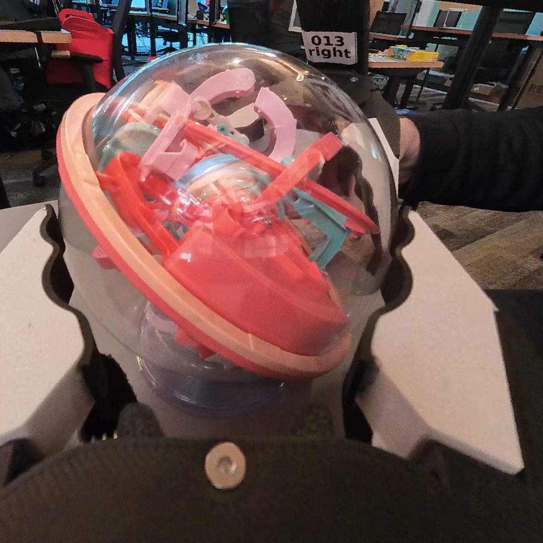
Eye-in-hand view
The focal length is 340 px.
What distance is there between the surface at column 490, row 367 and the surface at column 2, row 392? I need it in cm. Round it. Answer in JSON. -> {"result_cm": 9}
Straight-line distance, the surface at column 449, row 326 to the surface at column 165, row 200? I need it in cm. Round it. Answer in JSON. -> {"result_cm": 8}
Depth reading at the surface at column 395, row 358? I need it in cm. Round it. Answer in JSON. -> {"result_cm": 8}
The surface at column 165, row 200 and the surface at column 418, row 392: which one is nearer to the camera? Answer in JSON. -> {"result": "surface at column 418, row 392"}
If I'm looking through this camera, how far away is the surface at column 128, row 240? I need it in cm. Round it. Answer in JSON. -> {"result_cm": 8}
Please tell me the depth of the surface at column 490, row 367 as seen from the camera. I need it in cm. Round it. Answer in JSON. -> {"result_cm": 8}
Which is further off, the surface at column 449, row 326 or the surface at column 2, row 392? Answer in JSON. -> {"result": "surface at column 449, row 326"}
